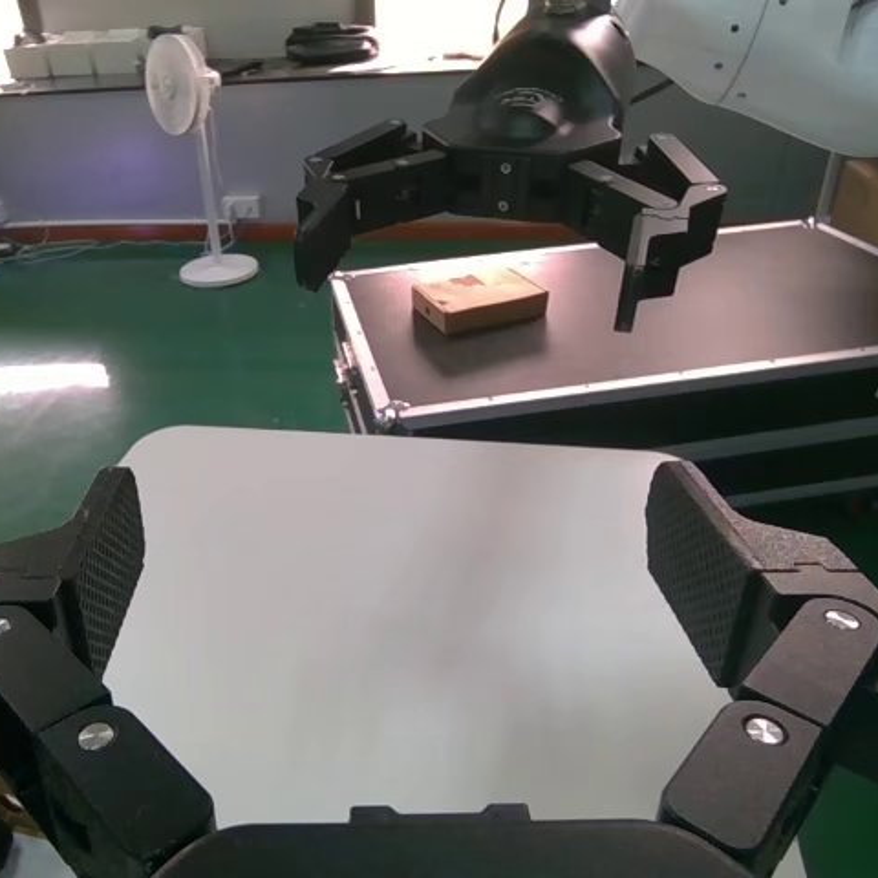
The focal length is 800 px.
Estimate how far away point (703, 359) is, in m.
1.540
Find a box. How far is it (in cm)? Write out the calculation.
Location: (467, 302)
Edges: (416, 311), (543, 290)
Span in pixels = √((543 − 416)² + (311 − 290)²) = 129 px
Actual span ≈ 27.5 cm
Distance = focal length × actual span / span in pixels = 800 × 27.5 / 129 = 170.5 cm
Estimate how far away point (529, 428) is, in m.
1.443
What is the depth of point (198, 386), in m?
2.762
